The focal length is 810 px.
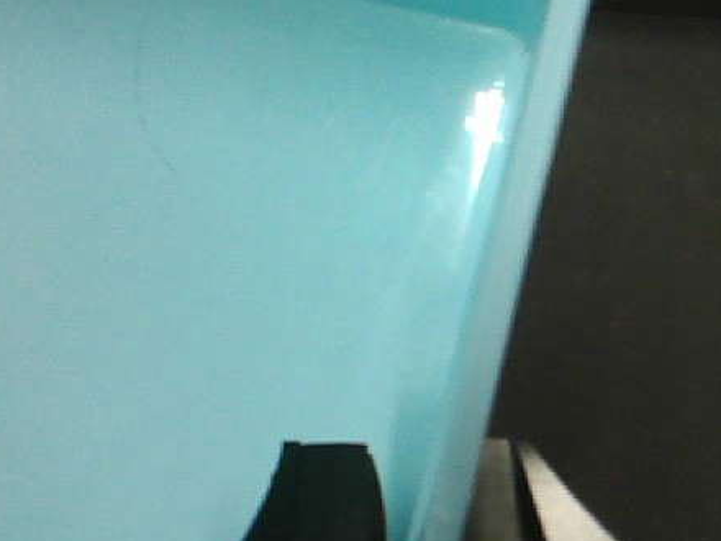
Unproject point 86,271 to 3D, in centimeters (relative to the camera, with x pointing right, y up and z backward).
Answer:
(-6.4, 0.0, -19.4)

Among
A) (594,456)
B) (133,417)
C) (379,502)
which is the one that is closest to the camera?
(379,502)

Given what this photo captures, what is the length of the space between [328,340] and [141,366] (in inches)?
1.67

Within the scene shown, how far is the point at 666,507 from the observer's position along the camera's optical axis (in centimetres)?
49.4

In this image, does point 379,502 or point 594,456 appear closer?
point 379,502

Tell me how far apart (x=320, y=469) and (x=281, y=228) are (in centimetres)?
9.7

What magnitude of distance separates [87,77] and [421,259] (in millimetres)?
95

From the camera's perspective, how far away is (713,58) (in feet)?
2.275

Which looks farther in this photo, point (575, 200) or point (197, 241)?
point (575, 200)

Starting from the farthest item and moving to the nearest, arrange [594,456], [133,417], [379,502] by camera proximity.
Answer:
[594,456] → [133,417] → [379,502]

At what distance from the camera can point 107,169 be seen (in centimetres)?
19.9

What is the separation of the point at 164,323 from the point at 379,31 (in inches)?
3.47

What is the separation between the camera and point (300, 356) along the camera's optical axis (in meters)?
0.185

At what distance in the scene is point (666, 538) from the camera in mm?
484

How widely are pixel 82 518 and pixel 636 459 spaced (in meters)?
0.418

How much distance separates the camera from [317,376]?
0.601 ft

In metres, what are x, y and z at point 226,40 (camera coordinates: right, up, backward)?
(-0.033, 0.058, -0.206)

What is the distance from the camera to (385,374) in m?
0.181

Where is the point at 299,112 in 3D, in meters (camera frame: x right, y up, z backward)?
(-0.015, 0.039, -0.200)

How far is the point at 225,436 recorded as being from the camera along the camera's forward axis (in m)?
0.181

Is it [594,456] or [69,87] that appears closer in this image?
[69,87]

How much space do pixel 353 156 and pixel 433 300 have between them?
41 mm

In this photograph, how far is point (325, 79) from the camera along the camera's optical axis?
20.1 centimetres
